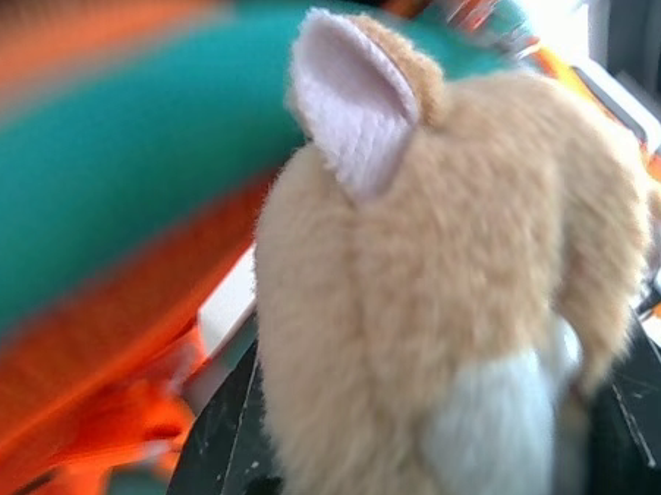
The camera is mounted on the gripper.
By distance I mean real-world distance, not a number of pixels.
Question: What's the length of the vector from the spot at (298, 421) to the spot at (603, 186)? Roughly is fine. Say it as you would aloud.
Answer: four centimetres

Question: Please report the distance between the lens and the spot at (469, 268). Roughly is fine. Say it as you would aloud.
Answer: six centimetres

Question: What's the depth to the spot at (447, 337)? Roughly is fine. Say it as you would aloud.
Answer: six centimetres

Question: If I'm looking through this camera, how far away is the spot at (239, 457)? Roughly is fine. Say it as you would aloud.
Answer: six centimetres

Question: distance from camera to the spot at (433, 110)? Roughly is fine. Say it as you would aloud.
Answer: six centimetres

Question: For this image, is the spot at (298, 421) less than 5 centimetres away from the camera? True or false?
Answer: false

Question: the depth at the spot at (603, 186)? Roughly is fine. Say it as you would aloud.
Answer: six centimetres

